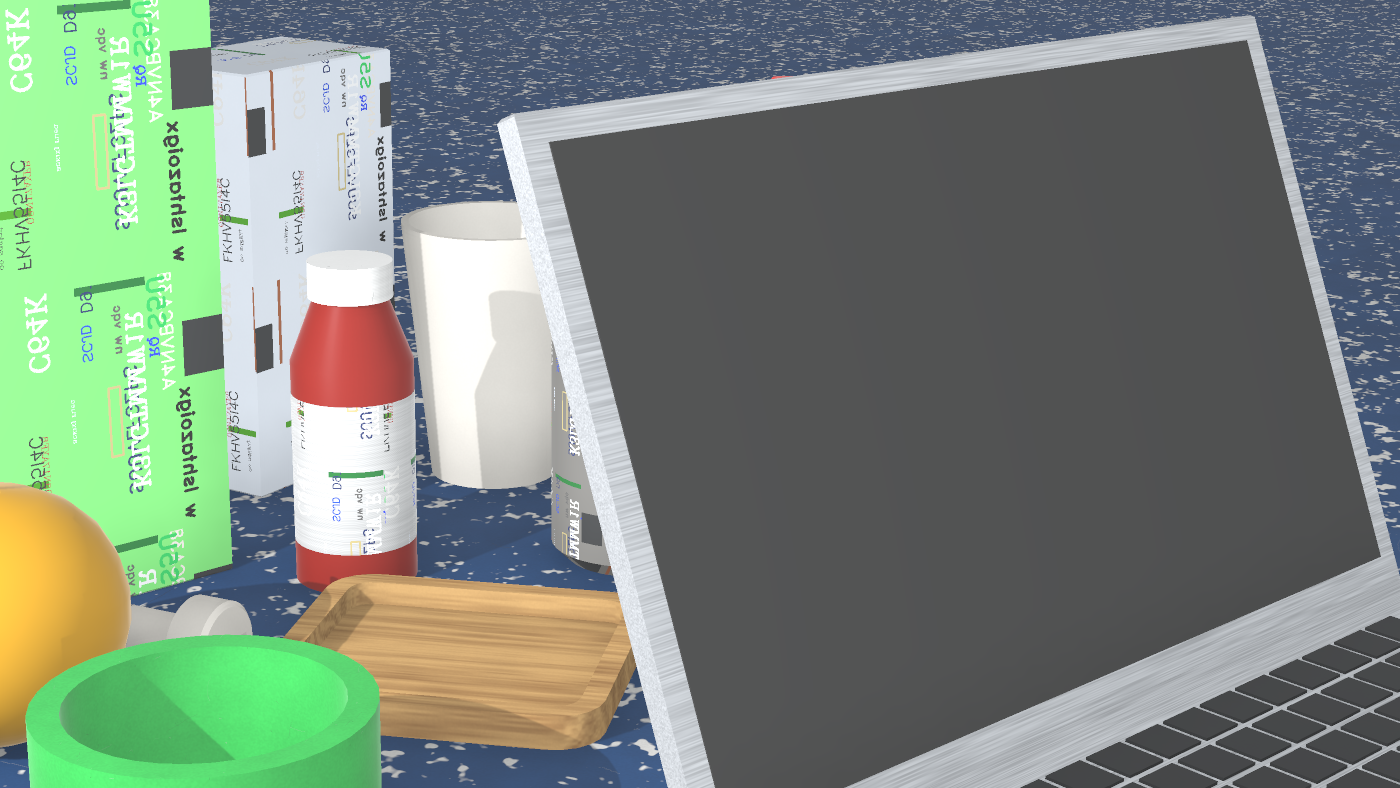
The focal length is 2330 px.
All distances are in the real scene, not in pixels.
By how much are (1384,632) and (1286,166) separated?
0.559ft

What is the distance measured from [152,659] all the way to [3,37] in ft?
0.72

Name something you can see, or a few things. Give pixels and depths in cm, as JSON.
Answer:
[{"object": "bottle", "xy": [352, 425], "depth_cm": 81.1}, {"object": "cup", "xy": [480, 344], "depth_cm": 91.8}]

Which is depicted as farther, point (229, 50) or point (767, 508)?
point (229, 50)

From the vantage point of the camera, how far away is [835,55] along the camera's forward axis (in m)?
2.10

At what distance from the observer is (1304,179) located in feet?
5.22

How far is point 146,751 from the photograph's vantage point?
0.66m

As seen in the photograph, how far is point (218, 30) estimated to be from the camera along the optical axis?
2.18 m

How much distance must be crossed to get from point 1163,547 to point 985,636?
0.09m

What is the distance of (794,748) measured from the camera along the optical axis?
634 millimetres

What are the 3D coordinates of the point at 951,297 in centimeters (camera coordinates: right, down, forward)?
(7.6, -2.9, 70.5)

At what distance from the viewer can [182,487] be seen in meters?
0.83

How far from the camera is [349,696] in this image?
0.63 metres

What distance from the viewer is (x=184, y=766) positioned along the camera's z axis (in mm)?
587

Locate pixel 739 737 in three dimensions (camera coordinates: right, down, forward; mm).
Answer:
(11, 92, 622)

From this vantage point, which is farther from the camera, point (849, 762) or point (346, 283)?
point (346, 283)

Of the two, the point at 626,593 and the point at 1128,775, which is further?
the point at 1128,775

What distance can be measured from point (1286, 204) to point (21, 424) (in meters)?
0.45
